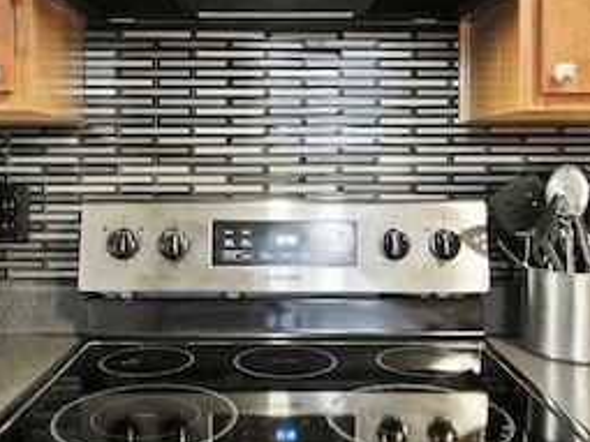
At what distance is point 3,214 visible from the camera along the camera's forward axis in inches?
59.3

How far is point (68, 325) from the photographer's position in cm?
153

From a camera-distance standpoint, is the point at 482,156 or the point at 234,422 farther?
the point at 482,156

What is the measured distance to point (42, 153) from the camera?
4.96 ft

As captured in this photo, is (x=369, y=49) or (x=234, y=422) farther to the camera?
(x=369, y=49)

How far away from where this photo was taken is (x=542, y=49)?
1.20 m

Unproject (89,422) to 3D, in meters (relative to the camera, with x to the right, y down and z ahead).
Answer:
(-0.29, 0.28, 1.08)

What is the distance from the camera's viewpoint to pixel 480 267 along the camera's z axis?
1462mm

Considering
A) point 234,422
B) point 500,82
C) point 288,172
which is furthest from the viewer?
point 288,172

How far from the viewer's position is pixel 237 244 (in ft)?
4.76

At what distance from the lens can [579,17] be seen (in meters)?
1.18

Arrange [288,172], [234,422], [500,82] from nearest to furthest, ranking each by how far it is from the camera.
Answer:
[234,422]
[500,82]
[288,172]

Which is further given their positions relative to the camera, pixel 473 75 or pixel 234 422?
pixel 473 75

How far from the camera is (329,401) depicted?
117cm

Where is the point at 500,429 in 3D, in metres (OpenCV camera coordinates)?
(0.28, 0.28, 1.05)

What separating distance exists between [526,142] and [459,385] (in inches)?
21.9

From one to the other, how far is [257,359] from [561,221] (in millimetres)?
607

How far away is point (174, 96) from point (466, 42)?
60cm

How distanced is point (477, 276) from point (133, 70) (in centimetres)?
80

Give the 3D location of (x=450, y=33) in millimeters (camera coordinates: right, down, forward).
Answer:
(317, -386, 1505)

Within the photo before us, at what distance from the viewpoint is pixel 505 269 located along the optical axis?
1.56 meters

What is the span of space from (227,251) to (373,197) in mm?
322

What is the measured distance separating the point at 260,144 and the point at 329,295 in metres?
0.33
